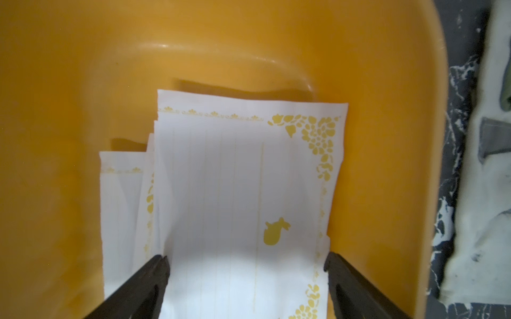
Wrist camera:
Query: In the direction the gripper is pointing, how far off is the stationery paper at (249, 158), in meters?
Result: 0.022 m
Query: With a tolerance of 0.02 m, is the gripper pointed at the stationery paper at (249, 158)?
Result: Nope
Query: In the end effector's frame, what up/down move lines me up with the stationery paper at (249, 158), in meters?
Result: 0.047 m up
